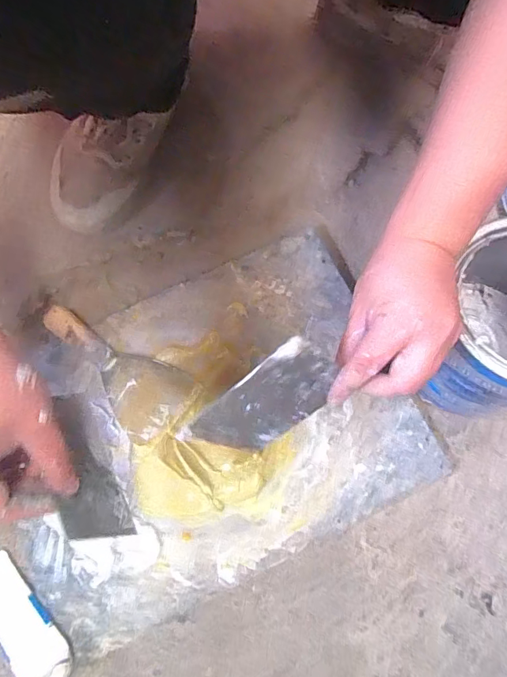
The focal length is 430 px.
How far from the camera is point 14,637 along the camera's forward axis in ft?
1.356

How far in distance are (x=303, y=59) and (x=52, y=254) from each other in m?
0.415

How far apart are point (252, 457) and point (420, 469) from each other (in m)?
0.179

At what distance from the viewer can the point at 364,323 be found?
310mm

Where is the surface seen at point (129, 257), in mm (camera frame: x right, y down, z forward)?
(-154, -100, 532)

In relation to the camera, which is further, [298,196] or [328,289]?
[298,196]

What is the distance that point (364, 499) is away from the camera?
454 mm

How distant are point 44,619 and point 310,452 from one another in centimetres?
30.7

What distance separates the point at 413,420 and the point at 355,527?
13.0 centimetres

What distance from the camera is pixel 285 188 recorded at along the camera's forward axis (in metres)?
0.567

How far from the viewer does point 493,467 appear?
18.59 inches

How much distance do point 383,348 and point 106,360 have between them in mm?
316

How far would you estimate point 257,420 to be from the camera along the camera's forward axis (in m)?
0.344

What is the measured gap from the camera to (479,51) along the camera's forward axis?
27.5 centimetres

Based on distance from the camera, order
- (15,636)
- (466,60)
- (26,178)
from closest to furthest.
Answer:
(466,60), (15,636), (26,178)

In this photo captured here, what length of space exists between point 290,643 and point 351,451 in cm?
19.8

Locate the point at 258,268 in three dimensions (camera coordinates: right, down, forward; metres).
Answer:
(0.006, -0.085, 0.523)

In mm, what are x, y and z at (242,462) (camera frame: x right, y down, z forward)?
(-12, 129, 448)

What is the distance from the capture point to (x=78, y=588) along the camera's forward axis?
43.2 cm

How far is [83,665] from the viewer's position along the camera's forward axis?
420mm

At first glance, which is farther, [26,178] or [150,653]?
[26,178]

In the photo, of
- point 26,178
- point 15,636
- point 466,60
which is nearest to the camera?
point 466,60

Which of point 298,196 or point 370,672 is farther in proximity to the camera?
point 298,196
